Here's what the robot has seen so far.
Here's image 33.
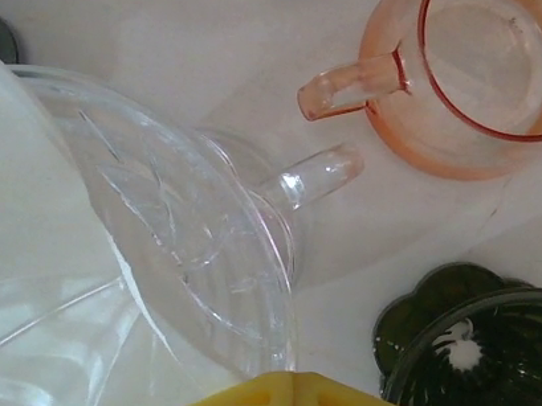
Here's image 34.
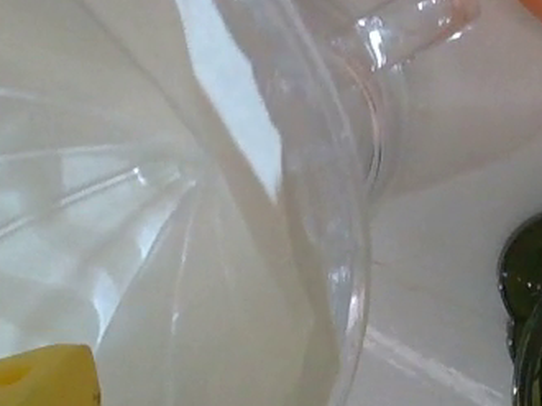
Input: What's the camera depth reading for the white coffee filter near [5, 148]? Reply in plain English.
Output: From the viewpoint of this photo, the white coffee filter near [5, 148] is 0.247 metres away.
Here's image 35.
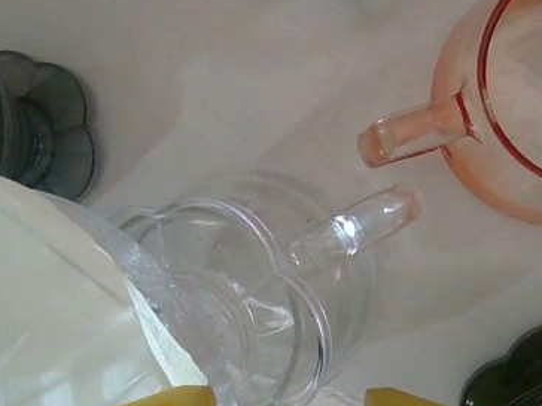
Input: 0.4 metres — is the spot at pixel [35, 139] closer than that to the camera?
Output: Yes.
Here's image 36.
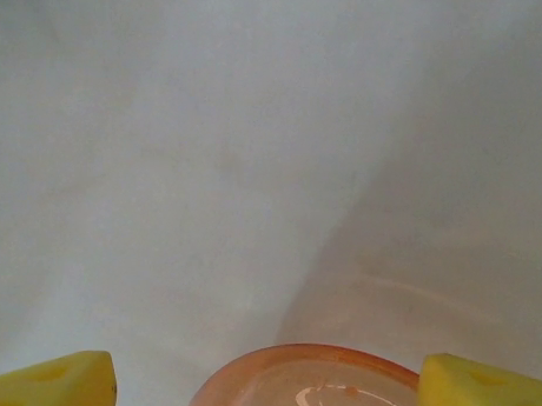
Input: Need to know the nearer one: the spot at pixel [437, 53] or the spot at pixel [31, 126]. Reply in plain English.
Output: For the spot at pixel [437, 53] versus the spot at pixel [31, 126], closer to the camera is the spot at pixel [437, 53].
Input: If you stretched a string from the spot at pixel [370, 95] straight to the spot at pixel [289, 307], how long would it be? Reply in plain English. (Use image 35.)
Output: The direct distance between the spot at pixel [370, 95] and the spot at pixel [289, 307] works out to 0.105 metres.
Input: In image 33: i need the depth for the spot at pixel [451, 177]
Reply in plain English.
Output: The spot at pixel [451, 177] is at a depth of 0.258 metres.
